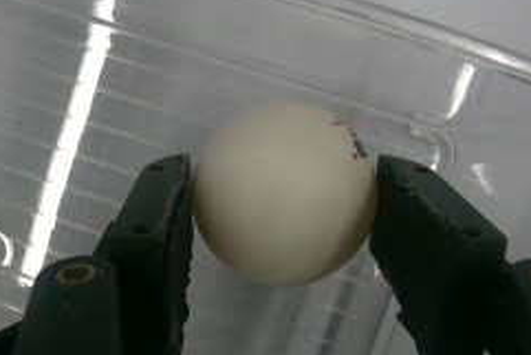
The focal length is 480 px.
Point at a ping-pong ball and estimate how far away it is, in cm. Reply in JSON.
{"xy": [283, 190], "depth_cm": 7.9}
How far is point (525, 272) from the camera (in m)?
0.067
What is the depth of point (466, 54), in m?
0.145
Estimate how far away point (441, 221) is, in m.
0.073
